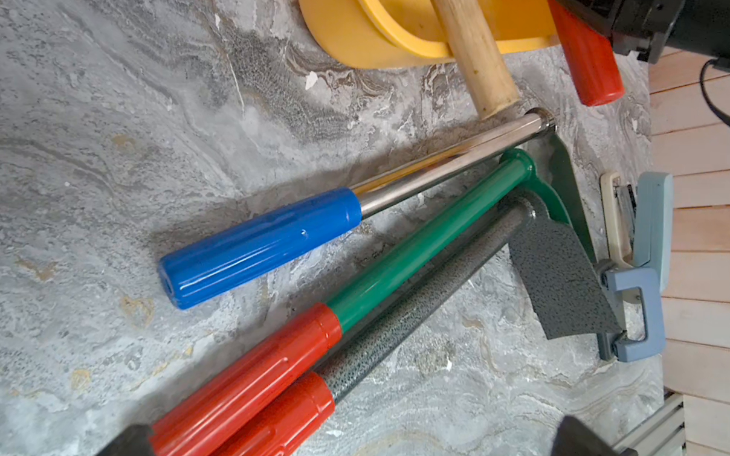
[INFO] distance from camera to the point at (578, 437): 9 cm
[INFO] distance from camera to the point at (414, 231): 29 cm
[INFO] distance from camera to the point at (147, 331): 19 cm
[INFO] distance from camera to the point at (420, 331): 31 cm
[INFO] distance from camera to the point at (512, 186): 34 cm
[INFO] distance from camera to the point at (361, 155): 27 cm
